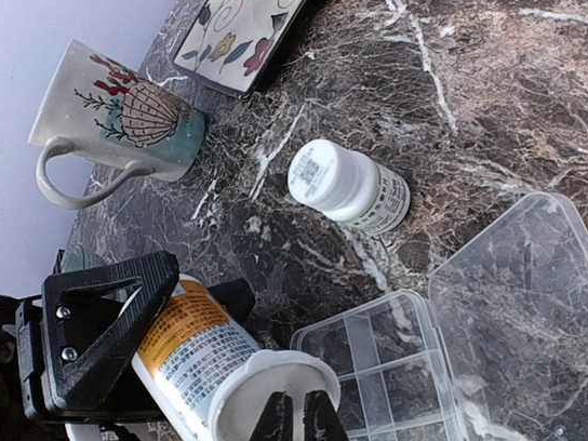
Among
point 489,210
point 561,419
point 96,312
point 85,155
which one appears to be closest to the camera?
point 561,419

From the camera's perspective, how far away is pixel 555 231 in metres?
0.112

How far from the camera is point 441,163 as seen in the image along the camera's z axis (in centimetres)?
15.3

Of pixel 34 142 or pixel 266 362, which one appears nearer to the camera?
pixel 266 362

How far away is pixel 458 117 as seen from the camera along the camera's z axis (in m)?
0.151

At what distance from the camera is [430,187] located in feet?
0.505

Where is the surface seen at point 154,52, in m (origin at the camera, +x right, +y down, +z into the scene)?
(-0.229, -0.273, 0.533)

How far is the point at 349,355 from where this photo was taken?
0.159m

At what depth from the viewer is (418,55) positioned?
6.86 inches

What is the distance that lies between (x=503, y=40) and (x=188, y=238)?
251 mm

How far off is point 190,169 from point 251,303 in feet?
0.572

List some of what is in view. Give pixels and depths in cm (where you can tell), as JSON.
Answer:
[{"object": "clear organiser box", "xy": [415, 391]}, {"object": "small white-capped bottle", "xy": [345, 185], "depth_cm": 13.1}]

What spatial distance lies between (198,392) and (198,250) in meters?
0.163

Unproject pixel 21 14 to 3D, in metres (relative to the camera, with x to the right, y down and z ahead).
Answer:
(-0.464, -0.348, 0.442)

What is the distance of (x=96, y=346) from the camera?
5.12 inches

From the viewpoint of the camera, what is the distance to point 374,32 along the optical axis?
0.201 meters

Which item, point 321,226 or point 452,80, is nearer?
point 452,80

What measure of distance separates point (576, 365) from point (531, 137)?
8.9cm
